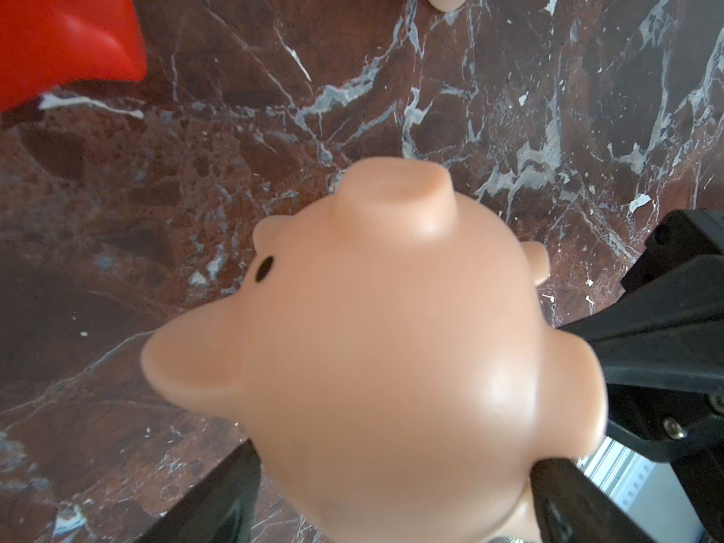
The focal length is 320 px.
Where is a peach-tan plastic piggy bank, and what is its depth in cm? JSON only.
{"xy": [393, 373], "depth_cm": 6.3}
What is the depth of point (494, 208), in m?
0.190
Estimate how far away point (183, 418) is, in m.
0.141
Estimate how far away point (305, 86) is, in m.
0.132
